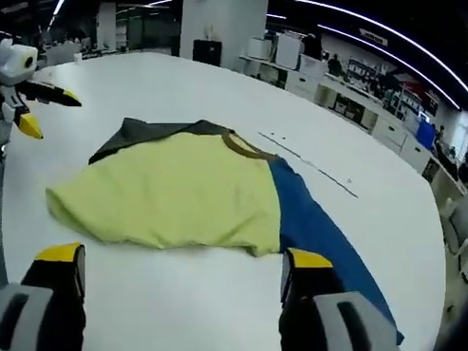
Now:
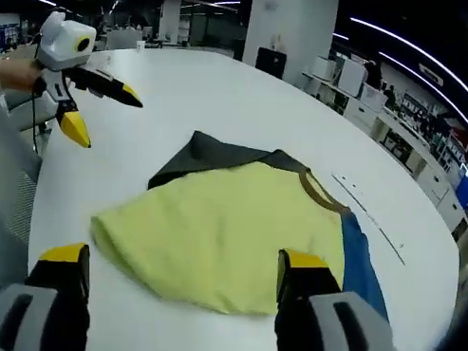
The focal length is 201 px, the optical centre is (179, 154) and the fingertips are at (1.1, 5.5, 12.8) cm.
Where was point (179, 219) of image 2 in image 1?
[117, 184]
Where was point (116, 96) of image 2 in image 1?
[59, 100]
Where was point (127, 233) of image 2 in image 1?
[76, 199]
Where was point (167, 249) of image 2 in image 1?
[109, 207]
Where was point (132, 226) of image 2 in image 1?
[77, 190]
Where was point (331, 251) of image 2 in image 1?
[262, 191]
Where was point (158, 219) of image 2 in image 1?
[97, 183]
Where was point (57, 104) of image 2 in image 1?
[14, 110]
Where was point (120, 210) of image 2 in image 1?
[69, 182]
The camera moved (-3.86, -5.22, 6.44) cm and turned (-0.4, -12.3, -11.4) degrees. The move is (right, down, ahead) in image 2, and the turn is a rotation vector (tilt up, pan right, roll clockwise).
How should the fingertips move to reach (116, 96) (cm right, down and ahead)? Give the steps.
Match in image 1: (59, 100)
Lens distortion: too large to triangulate
Depth by eye ≈ 31.1 cm
Right of the camera ≈ -10.5 cm
Down from the camera ≈ -9.7 cm
From the fingertips = (right, down, depth) - fingertips = (-10.5, -9.7, 31.1) - (1.1, 5.5, 12.8) = (-11.6, -15.2, 18.3) cm
Would the fingertips close on that exact spot? no
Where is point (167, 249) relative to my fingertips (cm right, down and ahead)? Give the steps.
Match in image 1: (109, 207)
Lens distortion: too large to triangulate
Depth by eye ≈ 18.8 cm
Right of the camera ≈ -1.2 cm
Down from the camera ≈ 9.7 cm
From the fingertips = (right, down, depth) - fingertips = (-1.2, 9.7, 18.8) - (1.1, 5.5, 12.8) = (-2.3, 4.2, 6.0) cm
Would the fingertips close on that exact spot? no
